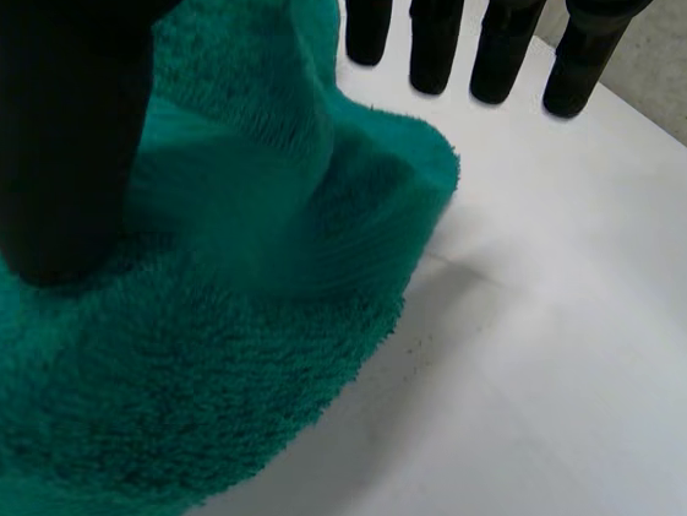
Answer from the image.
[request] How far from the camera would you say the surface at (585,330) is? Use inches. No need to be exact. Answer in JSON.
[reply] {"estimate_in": 9}
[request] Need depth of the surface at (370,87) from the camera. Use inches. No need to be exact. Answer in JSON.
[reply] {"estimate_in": 12}
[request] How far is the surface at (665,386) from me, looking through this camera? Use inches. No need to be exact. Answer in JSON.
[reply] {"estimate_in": 9}
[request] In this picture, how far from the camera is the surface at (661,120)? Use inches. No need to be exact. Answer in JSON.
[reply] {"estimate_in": 23}
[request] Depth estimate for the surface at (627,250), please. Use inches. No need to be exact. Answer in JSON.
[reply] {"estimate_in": 12}
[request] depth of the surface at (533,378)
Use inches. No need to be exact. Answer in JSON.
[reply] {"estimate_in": 8}
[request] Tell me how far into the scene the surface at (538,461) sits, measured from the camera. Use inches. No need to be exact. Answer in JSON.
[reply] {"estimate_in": 7}
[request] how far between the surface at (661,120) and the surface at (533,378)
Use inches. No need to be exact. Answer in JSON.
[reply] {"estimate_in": 21}
